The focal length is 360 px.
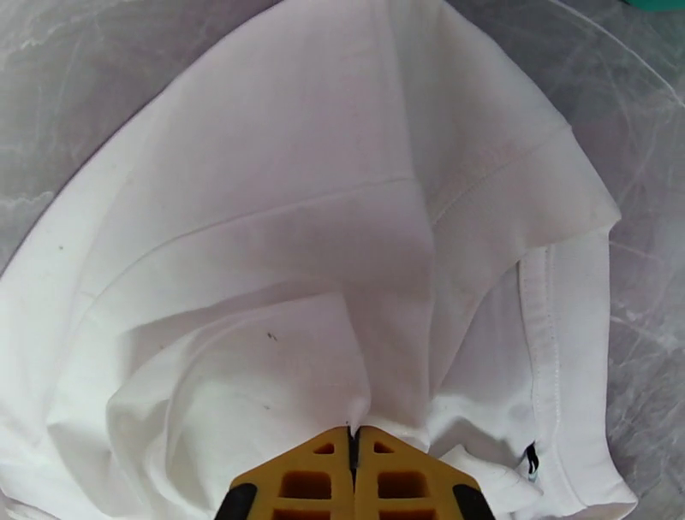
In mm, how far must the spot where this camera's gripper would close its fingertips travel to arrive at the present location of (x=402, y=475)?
24

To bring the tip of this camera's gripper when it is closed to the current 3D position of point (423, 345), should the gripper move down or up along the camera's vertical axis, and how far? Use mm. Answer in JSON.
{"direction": "up", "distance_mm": 26}

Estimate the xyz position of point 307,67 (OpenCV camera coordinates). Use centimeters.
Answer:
(-1.3, -5.5, 9.1)

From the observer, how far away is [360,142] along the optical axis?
94mm

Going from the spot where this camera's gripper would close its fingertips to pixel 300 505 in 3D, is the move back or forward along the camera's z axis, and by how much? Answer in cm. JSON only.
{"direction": "back", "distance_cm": 3.5}

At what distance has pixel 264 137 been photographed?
96 mm

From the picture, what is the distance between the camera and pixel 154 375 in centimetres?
10.9

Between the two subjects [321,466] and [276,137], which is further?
[276,137]

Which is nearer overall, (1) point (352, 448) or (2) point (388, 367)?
(1) point (352, 448)

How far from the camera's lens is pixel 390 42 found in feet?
0.284

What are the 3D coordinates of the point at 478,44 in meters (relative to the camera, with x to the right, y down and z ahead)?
(0.035, -0.060, 0.081)

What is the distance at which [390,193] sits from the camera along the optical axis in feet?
0.312

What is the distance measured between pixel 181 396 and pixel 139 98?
0.339ft

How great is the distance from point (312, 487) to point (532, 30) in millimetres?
140

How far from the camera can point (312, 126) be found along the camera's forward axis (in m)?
0.094

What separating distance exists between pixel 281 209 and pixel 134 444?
0.116 meters

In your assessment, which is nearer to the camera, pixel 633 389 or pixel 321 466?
pixel 321 466

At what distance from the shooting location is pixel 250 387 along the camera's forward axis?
10.4cm

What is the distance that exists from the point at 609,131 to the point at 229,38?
124 millimetres

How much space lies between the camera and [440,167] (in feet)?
0.306

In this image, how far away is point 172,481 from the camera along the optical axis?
0.112 meters

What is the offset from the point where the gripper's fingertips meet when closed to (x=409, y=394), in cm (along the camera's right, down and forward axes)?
(1.4, -1.0, 1.0)

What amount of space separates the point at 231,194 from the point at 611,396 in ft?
0.507

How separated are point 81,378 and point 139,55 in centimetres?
13.4

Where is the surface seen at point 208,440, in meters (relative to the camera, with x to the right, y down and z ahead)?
(-0.052, 0.064, 0.110)
